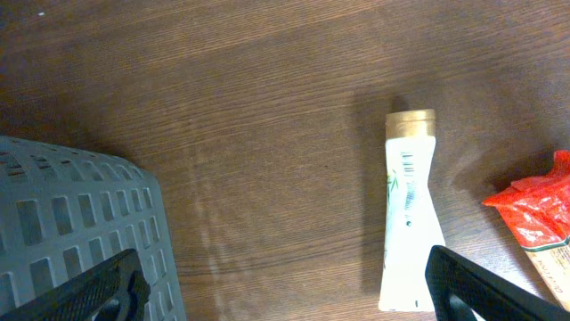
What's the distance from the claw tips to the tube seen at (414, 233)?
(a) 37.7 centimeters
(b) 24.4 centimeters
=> b
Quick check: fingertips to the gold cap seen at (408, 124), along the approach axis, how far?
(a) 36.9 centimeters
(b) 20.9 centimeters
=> b
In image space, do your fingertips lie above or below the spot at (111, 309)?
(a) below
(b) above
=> b
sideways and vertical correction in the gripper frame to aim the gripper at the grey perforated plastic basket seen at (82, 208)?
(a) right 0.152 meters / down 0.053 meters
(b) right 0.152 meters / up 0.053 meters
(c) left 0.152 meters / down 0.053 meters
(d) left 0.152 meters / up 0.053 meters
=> c
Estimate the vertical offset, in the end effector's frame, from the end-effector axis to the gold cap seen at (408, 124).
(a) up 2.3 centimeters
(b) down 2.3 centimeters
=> b
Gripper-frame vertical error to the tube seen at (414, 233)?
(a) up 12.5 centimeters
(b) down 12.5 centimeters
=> b
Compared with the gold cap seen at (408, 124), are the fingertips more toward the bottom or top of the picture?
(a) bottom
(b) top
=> a
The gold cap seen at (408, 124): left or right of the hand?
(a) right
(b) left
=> a
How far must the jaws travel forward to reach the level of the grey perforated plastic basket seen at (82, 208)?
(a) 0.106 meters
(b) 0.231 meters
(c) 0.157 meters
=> a
